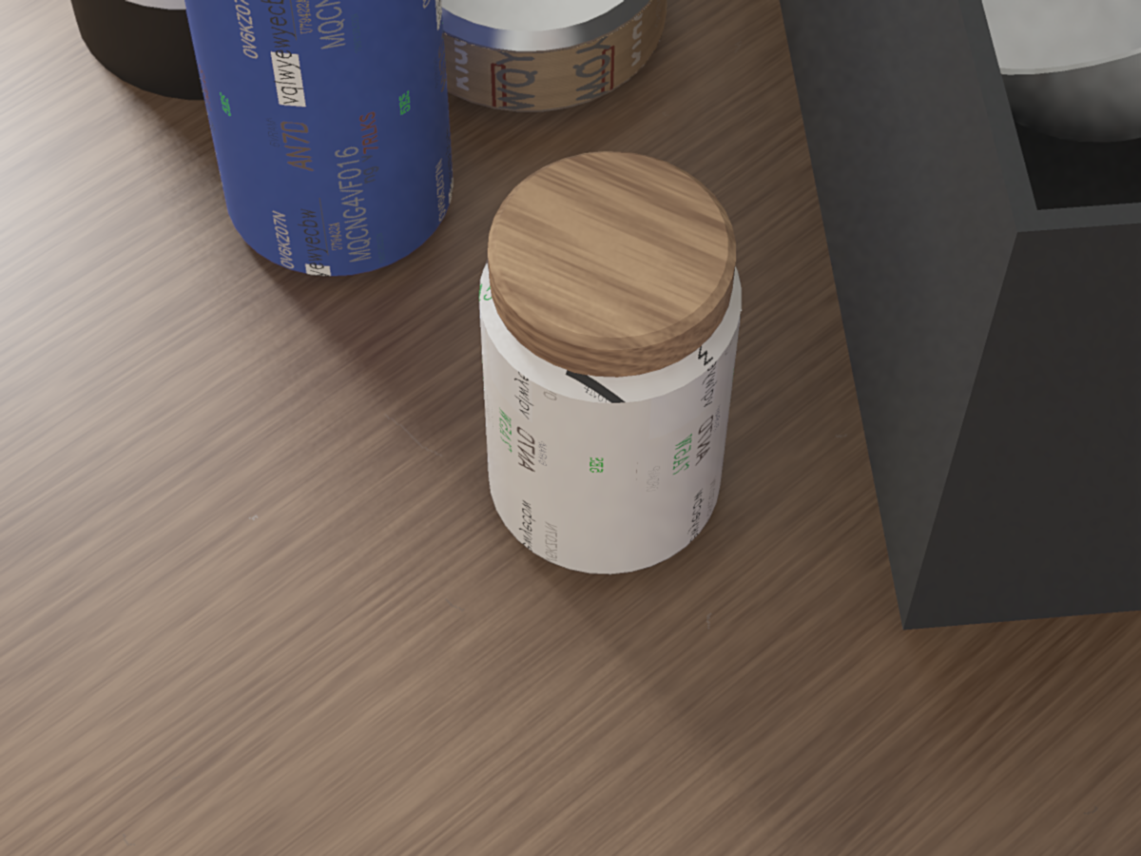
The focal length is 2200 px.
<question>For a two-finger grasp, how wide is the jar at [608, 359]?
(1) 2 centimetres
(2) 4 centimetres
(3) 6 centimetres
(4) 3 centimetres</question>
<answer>3</answer>
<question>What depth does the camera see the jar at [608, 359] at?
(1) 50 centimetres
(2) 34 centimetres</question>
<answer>1</answer>
